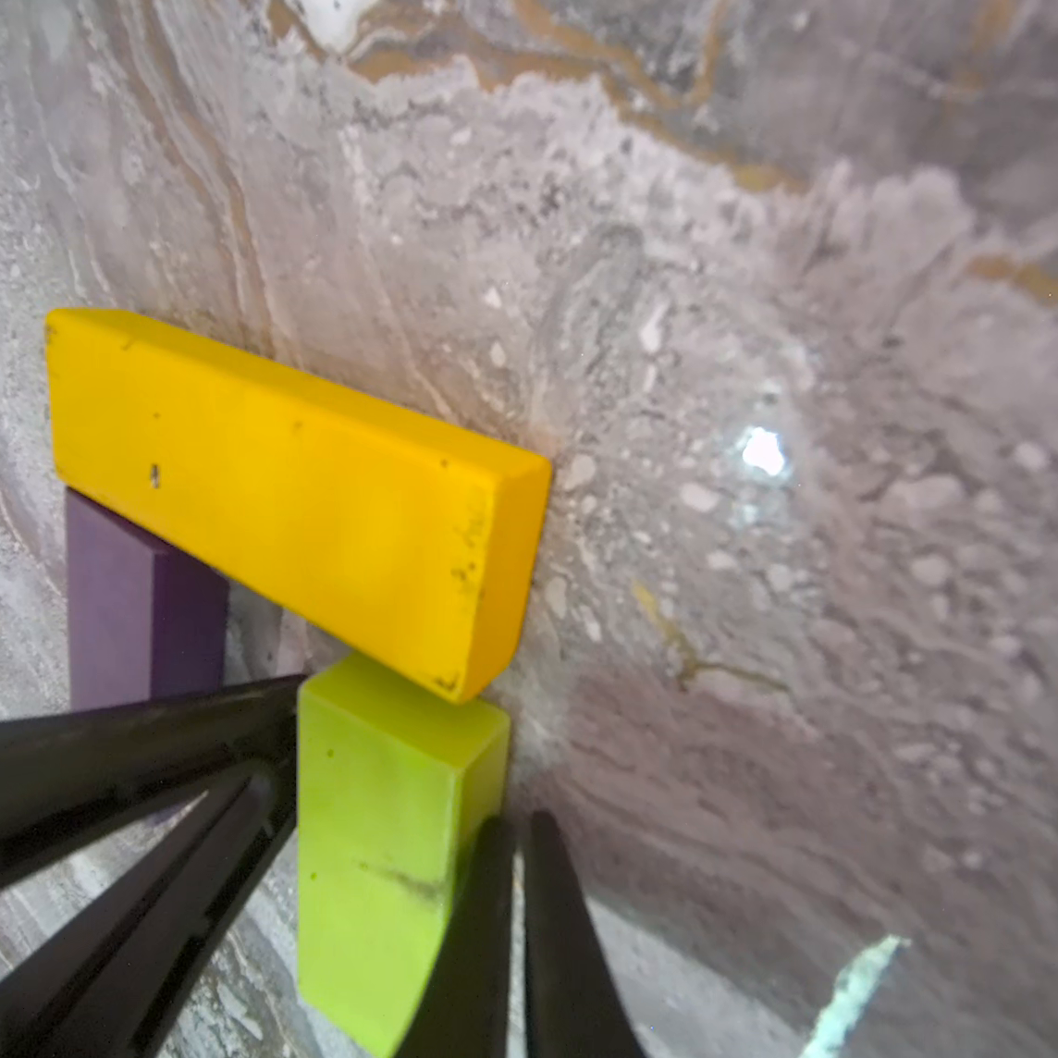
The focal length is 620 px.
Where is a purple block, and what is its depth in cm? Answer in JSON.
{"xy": [144, 595], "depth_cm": 10.8}
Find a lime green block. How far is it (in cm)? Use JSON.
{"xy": [403, 756], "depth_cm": 8.6}
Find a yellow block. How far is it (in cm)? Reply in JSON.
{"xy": [373, 514], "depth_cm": 7.9}
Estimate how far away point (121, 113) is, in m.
0.108
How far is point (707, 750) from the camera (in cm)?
8.1
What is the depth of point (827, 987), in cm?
8.0
